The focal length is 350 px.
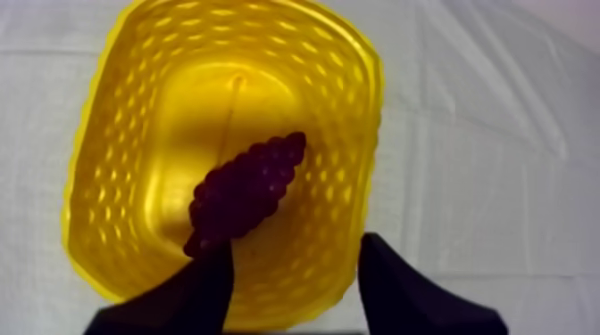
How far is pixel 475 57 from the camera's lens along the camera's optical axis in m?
0.36

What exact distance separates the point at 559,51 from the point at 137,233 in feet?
1.95

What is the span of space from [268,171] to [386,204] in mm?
129

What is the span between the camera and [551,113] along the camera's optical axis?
392 mm

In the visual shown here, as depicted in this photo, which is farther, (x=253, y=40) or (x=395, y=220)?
(x=395, y=220)

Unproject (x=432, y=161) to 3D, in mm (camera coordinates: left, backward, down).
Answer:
(-123, -335, -7)

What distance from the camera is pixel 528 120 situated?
377mm

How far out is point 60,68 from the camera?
25.7cm

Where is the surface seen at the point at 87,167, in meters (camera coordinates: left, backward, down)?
(0.135, -0.178, -0.001)

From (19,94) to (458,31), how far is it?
480mm

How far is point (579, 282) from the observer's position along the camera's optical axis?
1.274 ft

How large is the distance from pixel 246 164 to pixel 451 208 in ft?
0.71

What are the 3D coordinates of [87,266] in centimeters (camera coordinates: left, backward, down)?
(12.8, -16.5, 5.7)

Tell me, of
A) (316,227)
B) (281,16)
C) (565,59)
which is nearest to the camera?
(281,16)

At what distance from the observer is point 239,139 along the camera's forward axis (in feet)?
0.95

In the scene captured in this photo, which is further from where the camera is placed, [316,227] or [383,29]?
[383,29]

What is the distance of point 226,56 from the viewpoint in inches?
11.20

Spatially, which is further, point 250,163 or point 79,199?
point 250,163

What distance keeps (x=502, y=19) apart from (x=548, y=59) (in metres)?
0.10

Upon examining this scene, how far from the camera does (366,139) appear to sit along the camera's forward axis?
0.22 metres

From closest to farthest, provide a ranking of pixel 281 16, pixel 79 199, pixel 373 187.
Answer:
1. pixel 79 199
2. pixel 281 16
3. pixel 373 187

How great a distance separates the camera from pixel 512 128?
36.8 cm

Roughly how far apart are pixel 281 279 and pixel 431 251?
171 millimetres
